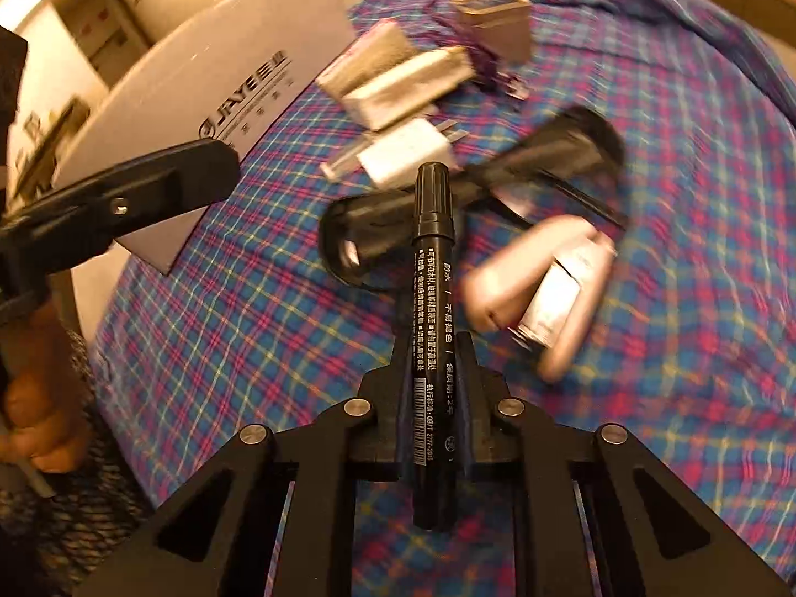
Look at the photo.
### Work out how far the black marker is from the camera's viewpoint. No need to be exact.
Looks like 0.12m.

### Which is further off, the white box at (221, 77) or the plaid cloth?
The white box sits farther back.

